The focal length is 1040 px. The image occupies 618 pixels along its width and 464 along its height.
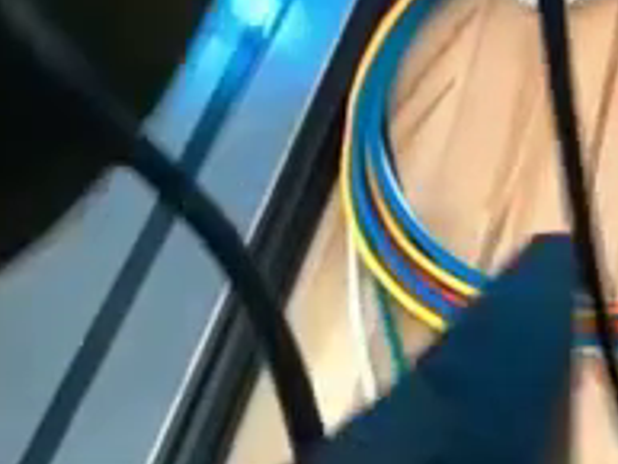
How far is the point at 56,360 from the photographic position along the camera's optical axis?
1.970 meters

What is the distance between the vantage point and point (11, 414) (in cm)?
194.1

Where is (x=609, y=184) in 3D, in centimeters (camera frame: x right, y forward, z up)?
(13.3, 44.5, 2.1)

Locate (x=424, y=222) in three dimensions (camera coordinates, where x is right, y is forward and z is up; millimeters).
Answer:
(56, 492, 5)

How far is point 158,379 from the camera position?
1798 millimetres

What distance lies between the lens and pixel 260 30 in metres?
2.345

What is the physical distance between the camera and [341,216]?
0.526 metres

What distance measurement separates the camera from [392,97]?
562 millimetres

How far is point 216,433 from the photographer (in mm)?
472

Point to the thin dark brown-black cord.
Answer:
[555, 27]

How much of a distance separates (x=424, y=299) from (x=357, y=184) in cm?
8.4

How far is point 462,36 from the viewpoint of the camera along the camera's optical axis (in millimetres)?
564
